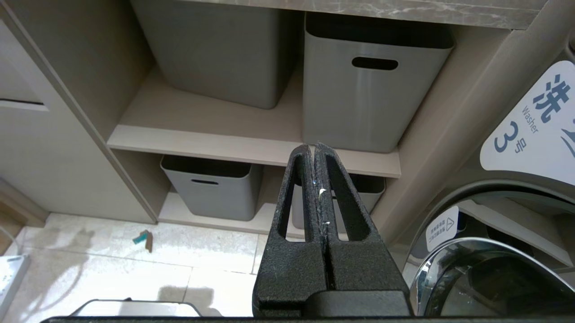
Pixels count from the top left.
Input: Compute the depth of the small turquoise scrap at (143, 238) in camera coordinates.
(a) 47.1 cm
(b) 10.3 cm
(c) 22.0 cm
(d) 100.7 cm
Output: (d)
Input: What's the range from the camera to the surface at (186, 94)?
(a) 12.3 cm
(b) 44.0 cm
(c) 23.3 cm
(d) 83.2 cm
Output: (d)
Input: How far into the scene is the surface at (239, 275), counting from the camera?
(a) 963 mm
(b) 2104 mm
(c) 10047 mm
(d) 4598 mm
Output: (a)
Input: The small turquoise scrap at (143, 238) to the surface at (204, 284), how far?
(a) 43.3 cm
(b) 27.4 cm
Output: (b)
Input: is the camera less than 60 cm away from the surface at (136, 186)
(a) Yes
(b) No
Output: (b)
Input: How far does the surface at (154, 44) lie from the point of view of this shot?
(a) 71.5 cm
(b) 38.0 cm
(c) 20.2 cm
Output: (a)
